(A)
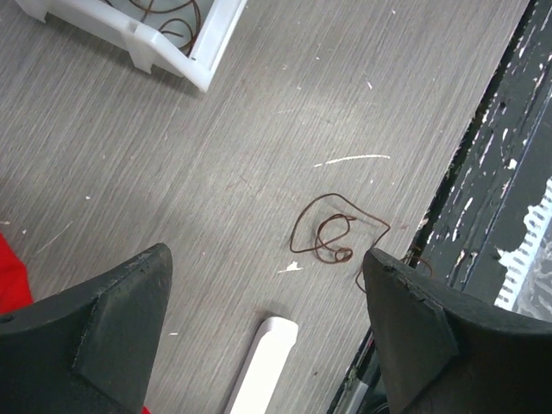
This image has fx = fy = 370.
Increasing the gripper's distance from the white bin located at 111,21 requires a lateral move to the right.
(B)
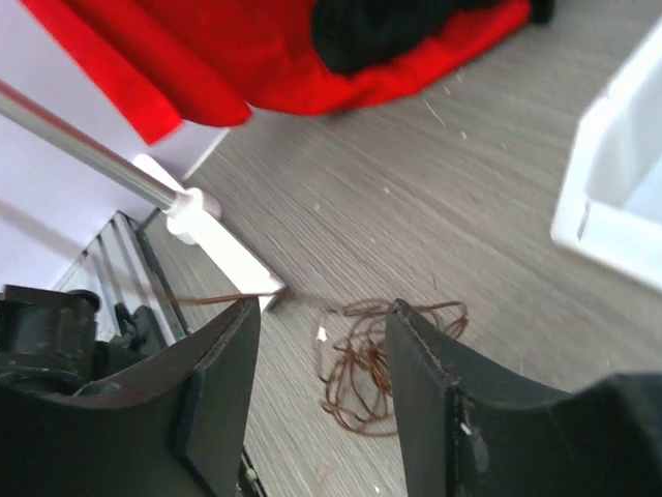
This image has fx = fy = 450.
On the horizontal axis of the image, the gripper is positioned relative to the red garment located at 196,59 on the right.
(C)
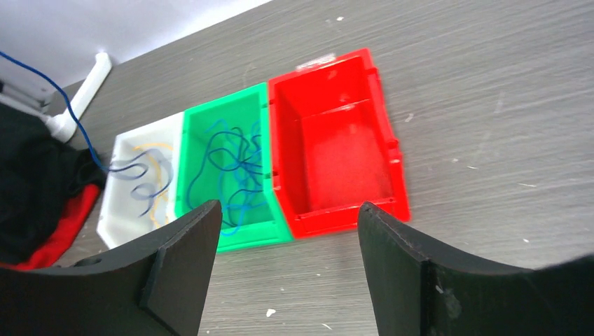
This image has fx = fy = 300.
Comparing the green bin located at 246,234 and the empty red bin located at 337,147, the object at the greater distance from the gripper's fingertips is the empty red bin.
